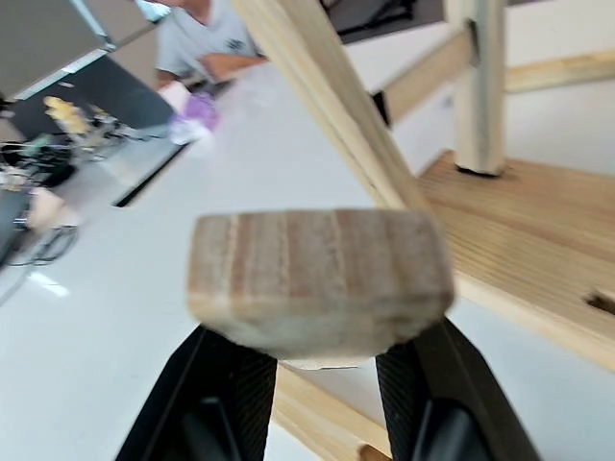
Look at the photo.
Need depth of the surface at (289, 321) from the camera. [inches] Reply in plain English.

The surface at (289, 321) appears at a camera distance of 2.1 in.

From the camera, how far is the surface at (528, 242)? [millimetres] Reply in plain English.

The distance from the camera to the surface at (528, 242) is 206 mm.

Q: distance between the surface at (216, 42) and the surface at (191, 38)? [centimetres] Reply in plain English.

As the crow flies, the surface at (216, 42) to the surface at (191, 38) is 10.0 cm.

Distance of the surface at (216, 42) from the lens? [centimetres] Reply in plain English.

Relative to the camera, the surface at (216, 42) sits at a depth of 106.9 cm.

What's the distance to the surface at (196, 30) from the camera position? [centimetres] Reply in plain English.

The distance between the lens and the surface at (196, 30) is 106.2 cm.

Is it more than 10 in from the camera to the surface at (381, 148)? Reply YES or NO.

NO.

